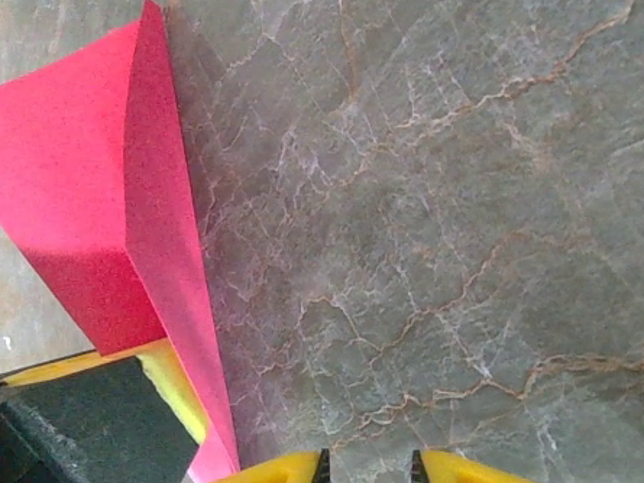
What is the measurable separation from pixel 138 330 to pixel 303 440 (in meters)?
0.070

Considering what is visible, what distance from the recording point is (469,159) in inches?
4.58

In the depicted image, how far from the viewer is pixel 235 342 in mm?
202

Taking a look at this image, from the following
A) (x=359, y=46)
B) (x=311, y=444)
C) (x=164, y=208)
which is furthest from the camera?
(x=164, y=208)

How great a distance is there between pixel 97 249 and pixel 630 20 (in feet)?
0.574

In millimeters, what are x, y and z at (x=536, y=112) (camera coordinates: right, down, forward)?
(40, -24, 103)

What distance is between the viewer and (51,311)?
39.0 centimetres

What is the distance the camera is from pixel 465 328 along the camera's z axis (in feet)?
0.399

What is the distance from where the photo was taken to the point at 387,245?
0.138 m

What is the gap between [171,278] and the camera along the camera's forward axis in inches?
7.83

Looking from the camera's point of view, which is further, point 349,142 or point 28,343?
point 28,343

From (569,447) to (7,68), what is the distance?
41.5 cm

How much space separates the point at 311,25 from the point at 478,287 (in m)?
0.082

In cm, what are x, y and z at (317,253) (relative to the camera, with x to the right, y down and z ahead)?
(-0.1, 0.4, 15.9)

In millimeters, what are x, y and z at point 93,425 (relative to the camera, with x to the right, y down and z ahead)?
(-64, 52, 162)

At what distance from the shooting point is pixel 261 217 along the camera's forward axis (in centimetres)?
17.9

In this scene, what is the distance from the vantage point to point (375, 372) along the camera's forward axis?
0.479ft

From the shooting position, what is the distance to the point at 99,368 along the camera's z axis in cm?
16.8

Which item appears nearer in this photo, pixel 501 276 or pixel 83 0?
pixel 501 276

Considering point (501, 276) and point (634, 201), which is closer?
point (634, 201)

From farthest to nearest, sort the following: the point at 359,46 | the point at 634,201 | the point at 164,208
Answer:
the point at 164,208 → the point at 359,46 → the point at 634,201

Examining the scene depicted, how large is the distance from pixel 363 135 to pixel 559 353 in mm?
69

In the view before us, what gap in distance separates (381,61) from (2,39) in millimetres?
359
